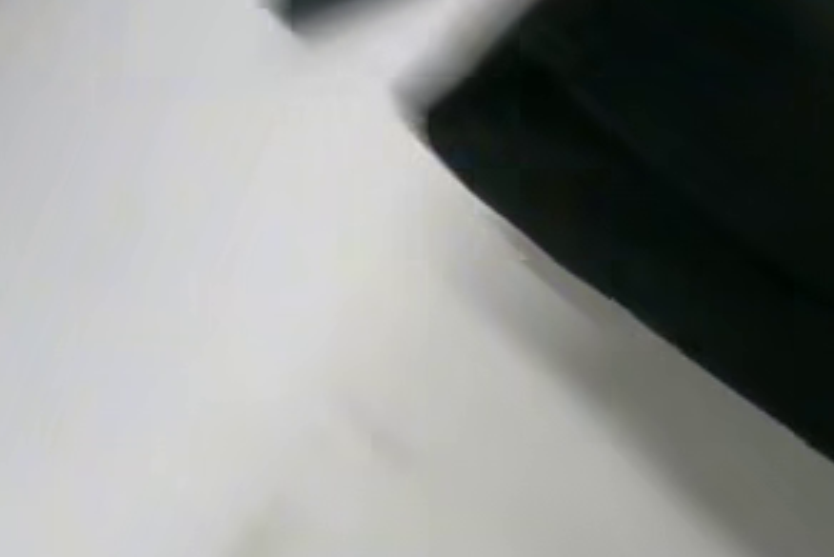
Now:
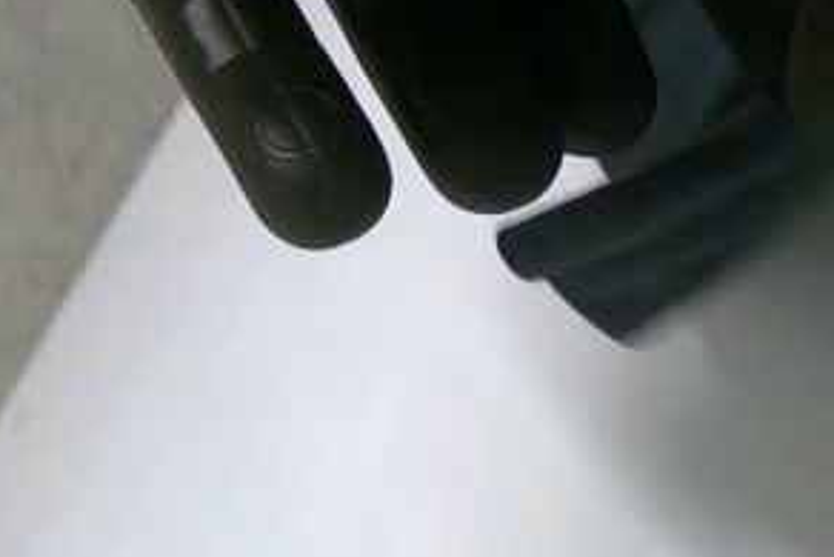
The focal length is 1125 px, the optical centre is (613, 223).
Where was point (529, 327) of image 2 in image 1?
[229, 118]
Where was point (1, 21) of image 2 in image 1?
out of view
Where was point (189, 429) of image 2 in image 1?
[13, 177]
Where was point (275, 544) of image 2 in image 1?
[60, 248]
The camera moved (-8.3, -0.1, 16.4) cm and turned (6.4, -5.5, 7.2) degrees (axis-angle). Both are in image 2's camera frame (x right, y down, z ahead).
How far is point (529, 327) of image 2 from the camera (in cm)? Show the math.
Match in image 1: (229, 118)
Lens distortion: small
Corrected for the turn = (229, 118) rotated by (-6.4, 5.5, -7.2) degrees = (345, 286)
Disparity in x = 345 - 529 = -184 px
Pixels from centre = 345 - 613 = -268 px
Depth = (focal length × move right - pixels from centre × move ahead) / disparity = (1125 × (-8.3) - (-268) × 16.4) / (-184) = (-9337.5 - (-4395.2)) / (-184) = -4942.3 / (-184) = 26.9 cm
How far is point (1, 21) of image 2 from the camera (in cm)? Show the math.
Match in image 1: out of view, so can't triangulate
Estimated depth ≈ 54.4 cm
